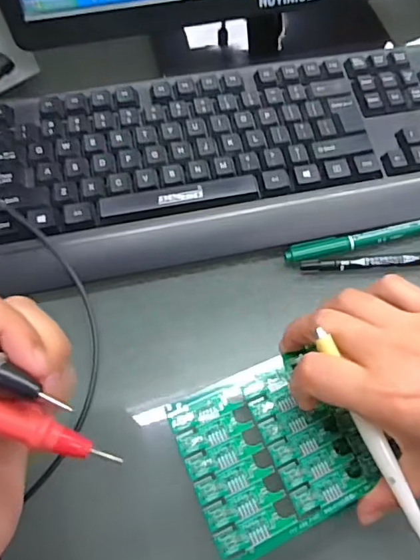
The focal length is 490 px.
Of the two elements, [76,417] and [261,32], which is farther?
[261,32]

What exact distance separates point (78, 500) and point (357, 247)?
0.241m

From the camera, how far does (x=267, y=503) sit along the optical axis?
0.259 m

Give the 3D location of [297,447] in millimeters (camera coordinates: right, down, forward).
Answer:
(49, 92, 272)

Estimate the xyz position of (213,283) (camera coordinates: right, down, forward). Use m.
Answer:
(0.004, 0.002, 0.355)

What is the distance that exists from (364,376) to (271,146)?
0.202 meters

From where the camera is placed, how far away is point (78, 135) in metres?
0.377

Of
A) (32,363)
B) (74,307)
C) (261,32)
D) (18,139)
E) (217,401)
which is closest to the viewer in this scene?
(32,363)

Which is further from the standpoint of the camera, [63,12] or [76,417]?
[63,12]

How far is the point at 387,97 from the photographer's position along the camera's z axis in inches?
14.98

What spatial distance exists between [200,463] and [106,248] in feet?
0.525

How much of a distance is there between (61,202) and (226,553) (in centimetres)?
24.5

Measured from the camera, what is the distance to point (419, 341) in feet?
0.777

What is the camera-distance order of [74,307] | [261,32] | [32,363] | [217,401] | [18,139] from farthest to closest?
[261,32] → [18,139] → [74,307] → [217,401] → [32,363]

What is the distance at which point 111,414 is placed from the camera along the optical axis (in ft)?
1.026

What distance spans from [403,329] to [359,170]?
0.515 ft

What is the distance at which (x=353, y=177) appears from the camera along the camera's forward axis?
35.6 centimetres

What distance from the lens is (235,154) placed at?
1.197 ft

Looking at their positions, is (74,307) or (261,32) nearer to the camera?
(74,307)

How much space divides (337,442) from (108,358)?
0.153 meters

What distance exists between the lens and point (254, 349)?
328 millimetres

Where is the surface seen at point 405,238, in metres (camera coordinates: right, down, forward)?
(0.148, -0.032, 0.356)

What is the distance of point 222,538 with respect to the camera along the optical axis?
24.9 cm
